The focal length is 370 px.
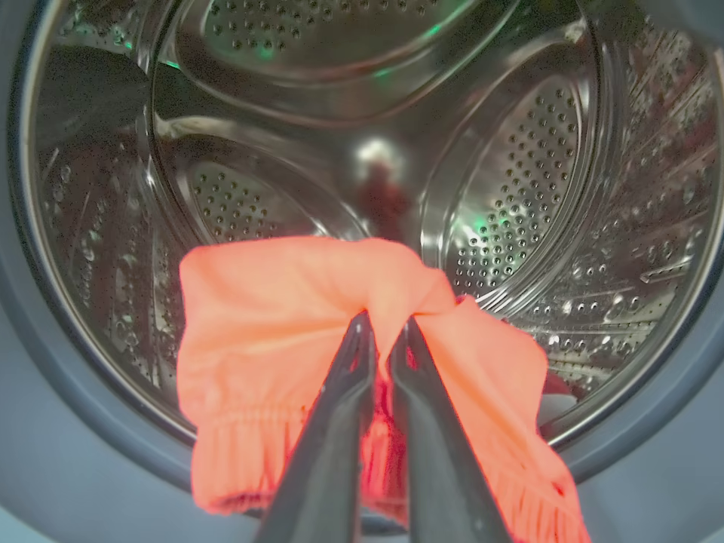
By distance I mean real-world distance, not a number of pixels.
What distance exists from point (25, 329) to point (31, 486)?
60 mm

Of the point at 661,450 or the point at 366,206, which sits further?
the point at 366,206

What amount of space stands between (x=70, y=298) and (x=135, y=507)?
102 mm

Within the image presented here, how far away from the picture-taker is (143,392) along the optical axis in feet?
0.692

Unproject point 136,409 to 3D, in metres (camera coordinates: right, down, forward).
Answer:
(-0.121, 0.075, 0.203)

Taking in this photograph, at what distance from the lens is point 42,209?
0.516ft

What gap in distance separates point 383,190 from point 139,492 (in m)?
0.336

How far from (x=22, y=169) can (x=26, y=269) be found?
4.1cm

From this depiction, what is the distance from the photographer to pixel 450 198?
1.368 feet

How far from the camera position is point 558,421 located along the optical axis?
216 mm

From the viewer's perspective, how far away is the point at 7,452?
0.135 meters

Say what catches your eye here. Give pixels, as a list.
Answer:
- drum (517, 189)

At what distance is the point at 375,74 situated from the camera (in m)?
0.353

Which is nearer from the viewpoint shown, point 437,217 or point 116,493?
point 116,493

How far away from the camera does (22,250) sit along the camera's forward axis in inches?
5.93

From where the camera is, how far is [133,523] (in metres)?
0.165

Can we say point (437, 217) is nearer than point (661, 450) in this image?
No

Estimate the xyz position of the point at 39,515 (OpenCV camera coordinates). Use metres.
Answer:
(-0.120, 0.091, 0.137)
